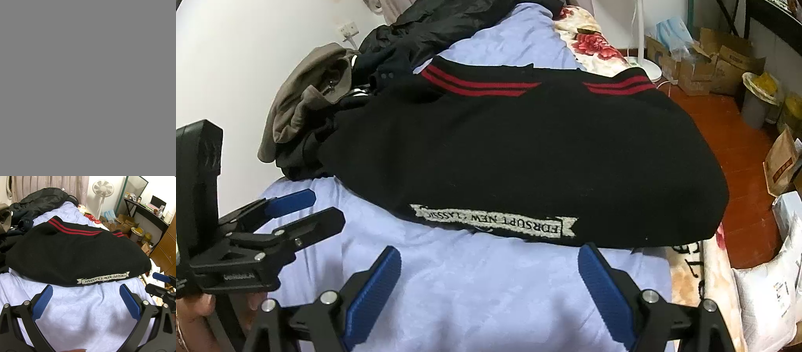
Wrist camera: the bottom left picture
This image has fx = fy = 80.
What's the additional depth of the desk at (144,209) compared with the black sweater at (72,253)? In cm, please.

62.0 centimetres.

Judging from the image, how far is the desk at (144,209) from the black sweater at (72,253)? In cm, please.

141.7 centimetres.

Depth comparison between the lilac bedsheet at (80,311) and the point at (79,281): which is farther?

The point at (79,281).

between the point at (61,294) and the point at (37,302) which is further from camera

The point at (61,294).

